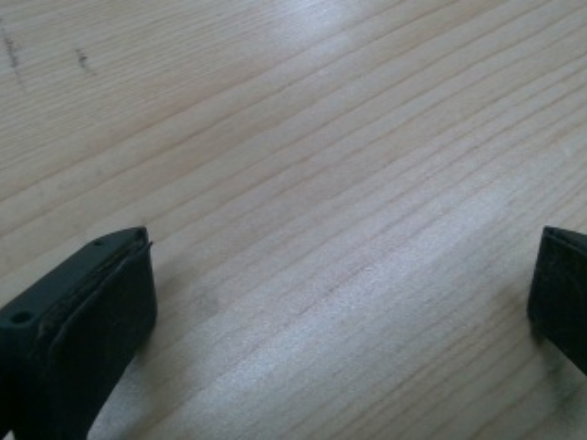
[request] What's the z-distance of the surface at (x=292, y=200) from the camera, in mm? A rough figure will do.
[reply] about 113 mm
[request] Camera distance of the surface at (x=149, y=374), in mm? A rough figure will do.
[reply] about 93 mm
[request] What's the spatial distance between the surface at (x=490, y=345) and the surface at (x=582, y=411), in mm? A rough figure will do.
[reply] about 21 mm
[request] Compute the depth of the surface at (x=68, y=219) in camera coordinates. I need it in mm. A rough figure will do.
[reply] about 113 mm
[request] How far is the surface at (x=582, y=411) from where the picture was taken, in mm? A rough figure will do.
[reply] about 76 mm
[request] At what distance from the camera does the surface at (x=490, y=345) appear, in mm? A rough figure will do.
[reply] about 93 mm
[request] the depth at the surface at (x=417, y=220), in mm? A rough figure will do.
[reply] about 109 mm
